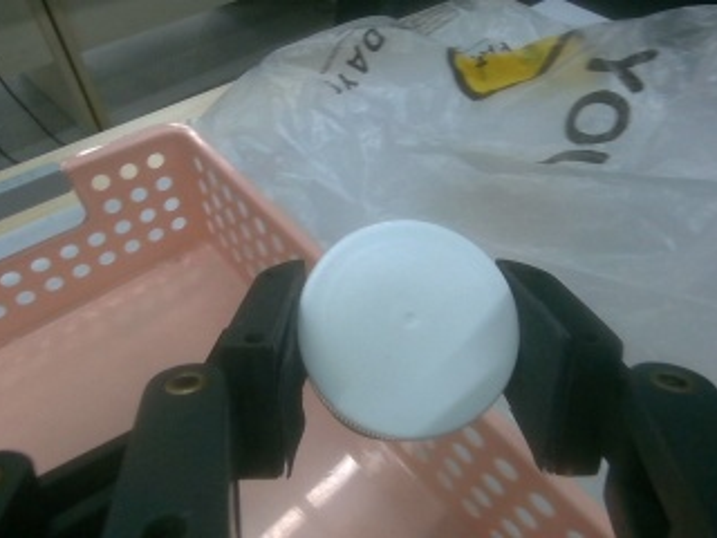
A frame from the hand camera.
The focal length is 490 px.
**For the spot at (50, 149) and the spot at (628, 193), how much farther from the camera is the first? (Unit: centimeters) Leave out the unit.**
103.2

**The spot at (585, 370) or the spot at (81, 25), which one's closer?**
spot at (585, 370)

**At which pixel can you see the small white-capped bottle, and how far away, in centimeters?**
(406, 328), 7.4 centimetres

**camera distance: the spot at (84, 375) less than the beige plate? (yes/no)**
not found

